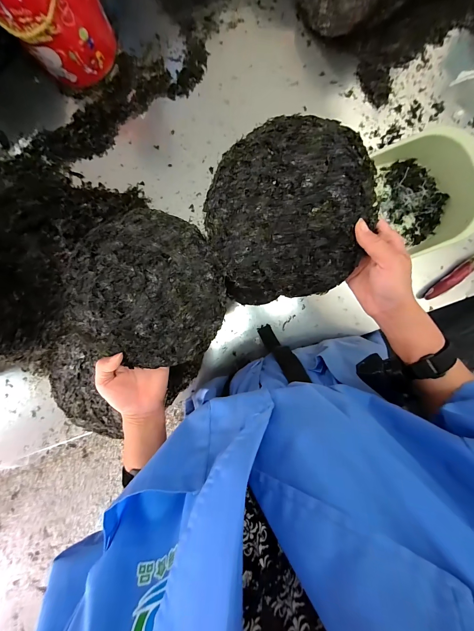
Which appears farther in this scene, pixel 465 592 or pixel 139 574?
pixel 139 574

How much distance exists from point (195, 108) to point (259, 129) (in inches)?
15.13

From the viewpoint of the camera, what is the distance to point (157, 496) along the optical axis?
25.6 centimetres

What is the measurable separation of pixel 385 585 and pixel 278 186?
0.332m

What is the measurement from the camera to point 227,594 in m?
0.132

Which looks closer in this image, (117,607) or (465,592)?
(465,592)

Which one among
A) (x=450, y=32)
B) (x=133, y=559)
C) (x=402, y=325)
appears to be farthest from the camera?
(x=450, y=32)

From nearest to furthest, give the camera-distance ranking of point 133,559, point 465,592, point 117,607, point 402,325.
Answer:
1. point 465,592
2. point 117,607
3. point 133,559
4. point 402,325

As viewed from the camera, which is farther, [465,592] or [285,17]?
[285,17]

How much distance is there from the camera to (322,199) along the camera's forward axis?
29.3 cm

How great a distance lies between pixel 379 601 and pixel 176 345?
0.901 feet

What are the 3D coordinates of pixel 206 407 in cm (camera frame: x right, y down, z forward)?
(-3.5, 10.7, 30.4)

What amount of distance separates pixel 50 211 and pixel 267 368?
0.568 meters

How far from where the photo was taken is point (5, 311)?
0.525 metres

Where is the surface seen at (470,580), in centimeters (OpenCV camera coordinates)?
(12.0, 13.6, 13.3)

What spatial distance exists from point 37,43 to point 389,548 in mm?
811

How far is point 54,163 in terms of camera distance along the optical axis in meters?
0.584

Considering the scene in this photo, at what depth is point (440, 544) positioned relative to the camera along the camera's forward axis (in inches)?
5.81

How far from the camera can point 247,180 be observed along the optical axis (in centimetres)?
30.4

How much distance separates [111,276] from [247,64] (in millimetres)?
569

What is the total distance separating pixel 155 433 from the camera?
34.4cm

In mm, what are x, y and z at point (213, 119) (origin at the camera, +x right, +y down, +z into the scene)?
(-50, -425, 564)

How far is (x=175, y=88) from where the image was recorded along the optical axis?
559mm
